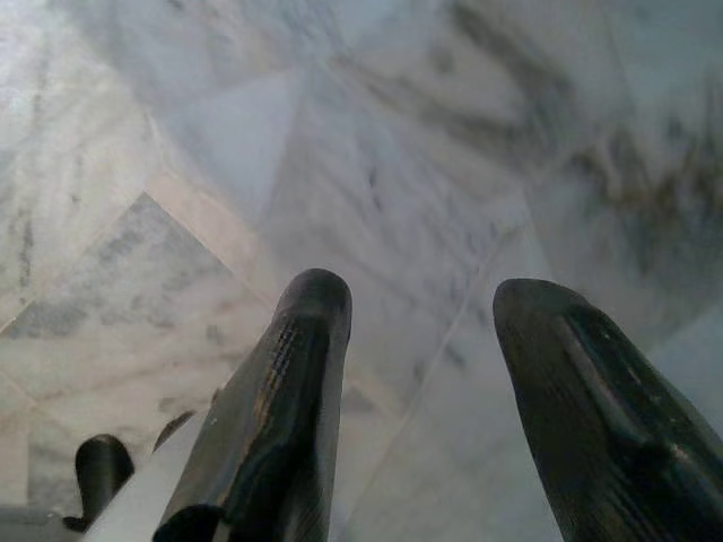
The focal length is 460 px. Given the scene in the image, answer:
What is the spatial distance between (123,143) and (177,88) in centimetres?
11.4

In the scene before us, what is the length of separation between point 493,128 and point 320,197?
29.3 cm

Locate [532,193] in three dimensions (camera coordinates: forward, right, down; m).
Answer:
(0.703, 0.263, -0.114)

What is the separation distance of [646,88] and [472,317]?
21.51 inches

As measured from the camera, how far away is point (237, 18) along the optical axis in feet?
2.274

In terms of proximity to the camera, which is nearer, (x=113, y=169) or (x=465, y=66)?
(x=113, y=169)

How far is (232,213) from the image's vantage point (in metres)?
0.660

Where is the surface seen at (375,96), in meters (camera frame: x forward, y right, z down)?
(0.697, 0.020, -0.262)

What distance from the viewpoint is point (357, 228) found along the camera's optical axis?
67.3 centimetres

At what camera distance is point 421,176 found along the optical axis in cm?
68.9

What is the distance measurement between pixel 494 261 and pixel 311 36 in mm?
444

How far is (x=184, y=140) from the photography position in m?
0.666

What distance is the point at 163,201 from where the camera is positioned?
2.151 feet

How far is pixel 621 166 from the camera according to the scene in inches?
29.30

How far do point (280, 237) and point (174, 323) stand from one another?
0.192 m

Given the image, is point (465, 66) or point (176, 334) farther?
point (465, 66)

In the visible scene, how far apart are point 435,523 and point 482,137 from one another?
0.577m

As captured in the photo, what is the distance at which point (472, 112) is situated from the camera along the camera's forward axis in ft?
2.334

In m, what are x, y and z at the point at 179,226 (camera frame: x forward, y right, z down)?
(0.653, -0.264, -0.059)

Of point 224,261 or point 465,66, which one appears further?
point 465,66

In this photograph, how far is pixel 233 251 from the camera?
65.5 cm
